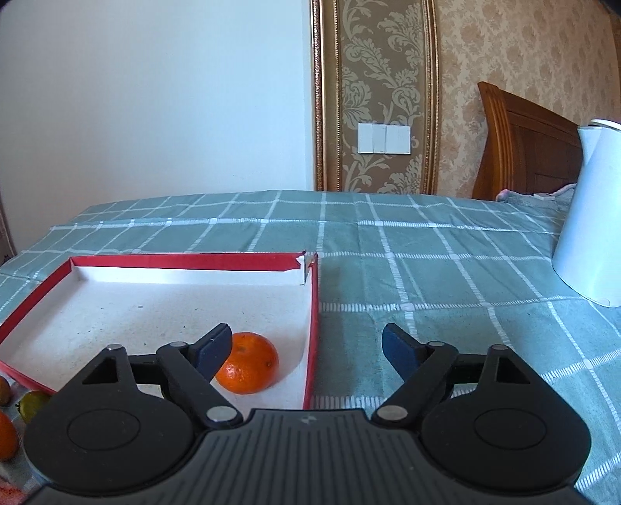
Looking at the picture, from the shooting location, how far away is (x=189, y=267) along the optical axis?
0.942 ft

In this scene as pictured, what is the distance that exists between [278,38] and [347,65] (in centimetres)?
22.1

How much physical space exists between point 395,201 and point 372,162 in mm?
317

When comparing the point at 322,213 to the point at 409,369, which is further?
the point at 322,213

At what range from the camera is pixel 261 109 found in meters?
0.75

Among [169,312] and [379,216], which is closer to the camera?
[169,312]

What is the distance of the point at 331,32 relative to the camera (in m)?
0.60

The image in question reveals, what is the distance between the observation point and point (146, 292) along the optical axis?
277mm

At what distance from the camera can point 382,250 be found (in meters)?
0.36

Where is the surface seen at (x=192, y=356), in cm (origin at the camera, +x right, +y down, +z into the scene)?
(-4.0, 3.4, 9.2)

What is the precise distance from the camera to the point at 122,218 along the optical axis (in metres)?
0.51

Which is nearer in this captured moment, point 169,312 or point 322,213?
point 169,312

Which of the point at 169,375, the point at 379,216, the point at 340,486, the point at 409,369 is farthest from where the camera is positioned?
the point at 379,216

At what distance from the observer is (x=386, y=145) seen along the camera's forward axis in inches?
30.81

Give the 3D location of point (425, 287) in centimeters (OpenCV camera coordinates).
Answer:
(12.4, 3.1, 28.7)

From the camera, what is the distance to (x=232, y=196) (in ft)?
1.88

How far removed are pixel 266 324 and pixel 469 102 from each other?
1.04 metres

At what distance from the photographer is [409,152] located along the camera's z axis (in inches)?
31.79

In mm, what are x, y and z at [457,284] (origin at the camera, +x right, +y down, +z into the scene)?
(164, 29, 288)

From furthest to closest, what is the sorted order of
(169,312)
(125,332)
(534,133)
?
(534,133) → (169,312) → (125,332)

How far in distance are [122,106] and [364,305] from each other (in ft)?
2.86

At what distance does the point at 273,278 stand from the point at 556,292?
344 millimetres

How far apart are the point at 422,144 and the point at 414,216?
0.48 metres
